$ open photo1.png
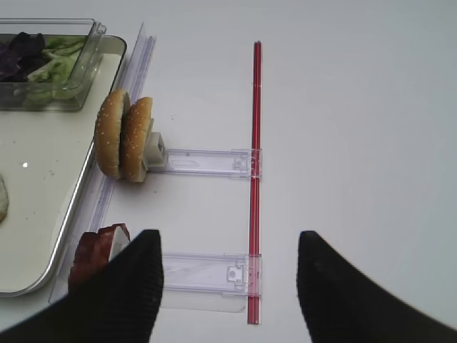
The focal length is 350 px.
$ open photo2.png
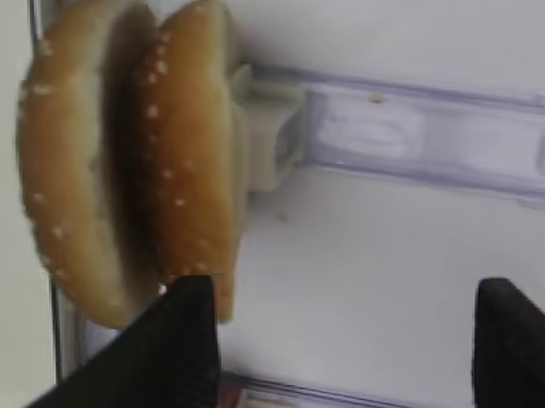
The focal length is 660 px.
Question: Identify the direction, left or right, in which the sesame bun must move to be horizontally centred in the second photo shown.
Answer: Right

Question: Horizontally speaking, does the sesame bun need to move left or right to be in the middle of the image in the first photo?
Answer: Right

